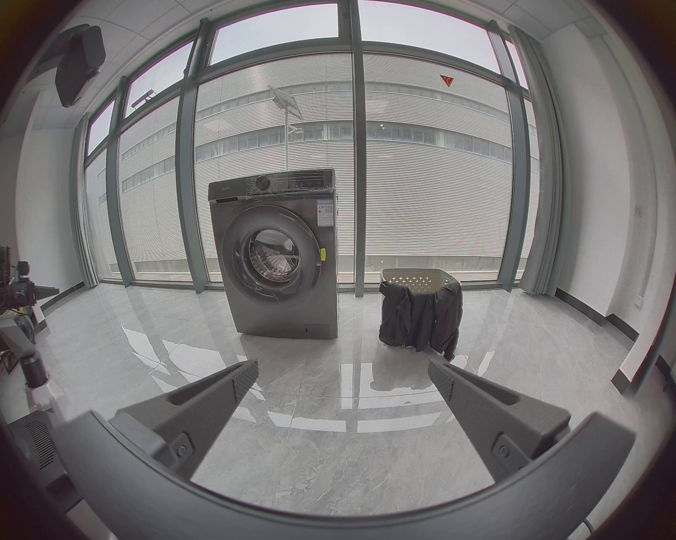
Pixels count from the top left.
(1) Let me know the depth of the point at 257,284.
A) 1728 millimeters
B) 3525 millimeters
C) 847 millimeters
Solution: C) 847 millimeters
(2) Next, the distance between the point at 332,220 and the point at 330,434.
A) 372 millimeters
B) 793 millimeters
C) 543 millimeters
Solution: B) 793 millimeters
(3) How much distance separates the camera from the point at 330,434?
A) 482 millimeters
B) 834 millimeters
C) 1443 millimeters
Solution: A) 482 millimeters
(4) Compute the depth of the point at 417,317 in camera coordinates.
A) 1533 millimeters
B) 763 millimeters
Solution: B) 763 millimeters
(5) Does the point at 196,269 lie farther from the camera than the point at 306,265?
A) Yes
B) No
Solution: A) Yes
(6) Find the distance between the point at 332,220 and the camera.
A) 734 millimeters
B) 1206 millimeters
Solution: A) 734 millimeters
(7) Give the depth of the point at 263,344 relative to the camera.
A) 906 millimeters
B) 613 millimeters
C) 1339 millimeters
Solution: A) 906 millimeters
